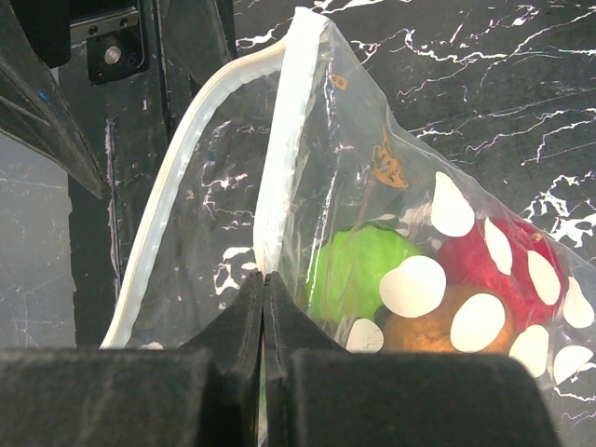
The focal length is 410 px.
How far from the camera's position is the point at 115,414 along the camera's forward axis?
0.030 meters

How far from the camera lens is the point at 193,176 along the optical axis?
373 mm

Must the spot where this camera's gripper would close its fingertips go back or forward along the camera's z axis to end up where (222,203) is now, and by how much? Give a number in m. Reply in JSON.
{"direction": "forward", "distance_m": 0.214}

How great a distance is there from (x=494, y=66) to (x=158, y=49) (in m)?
0.314

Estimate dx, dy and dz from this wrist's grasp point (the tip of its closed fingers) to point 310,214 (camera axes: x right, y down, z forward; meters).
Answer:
(0.018, -0.024, 0.019)

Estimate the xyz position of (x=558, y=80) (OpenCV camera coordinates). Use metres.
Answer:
(0.192, -0.106, 0.312)

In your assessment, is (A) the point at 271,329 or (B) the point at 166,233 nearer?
(A) the point at 271,329

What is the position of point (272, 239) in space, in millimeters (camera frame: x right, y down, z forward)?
(-10, 6, 150)

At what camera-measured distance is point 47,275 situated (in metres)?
0.396

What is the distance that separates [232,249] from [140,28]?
0.255m

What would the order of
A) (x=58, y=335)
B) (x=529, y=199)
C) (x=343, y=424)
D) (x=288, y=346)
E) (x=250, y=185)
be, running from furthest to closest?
1. (x=58, y=335)
2. (x=250, y=185)
3. (x=529, y=199)
4. (x=288, y=346)
5. (x=343, y=424)

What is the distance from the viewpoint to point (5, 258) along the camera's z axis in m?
0.413

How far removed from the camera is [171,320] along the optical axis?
1.183 feet

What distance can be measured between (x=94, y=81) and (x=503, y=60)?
0.387 m

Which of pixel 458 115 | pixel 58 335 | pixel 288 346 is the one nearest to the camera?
pixel 288 346

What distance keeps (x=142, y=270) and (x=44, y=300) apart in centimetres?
27.0

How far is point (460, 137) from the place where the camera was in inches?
12.69

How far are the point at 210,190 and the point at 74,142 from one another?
20.0cm

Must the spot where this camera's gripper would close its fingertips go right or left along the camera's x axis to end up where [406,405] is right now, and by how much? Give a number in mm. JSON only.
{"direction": "right", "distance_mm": 21}

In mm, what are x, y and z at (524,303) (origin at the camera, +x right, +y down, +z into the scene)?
(114, 40, 211)

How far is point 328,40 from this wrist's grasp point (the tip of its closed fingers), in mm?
92

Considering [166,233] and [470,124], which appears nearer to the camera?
[470,124]

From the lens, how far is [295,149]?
15.0cm

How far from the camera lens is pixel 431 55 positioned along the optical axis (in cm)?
33.8

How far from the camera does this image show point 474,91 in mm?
325

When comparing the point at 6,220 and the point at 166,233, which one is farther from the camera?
the point at 6,220

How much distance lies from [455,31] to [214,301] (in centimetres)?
30.2
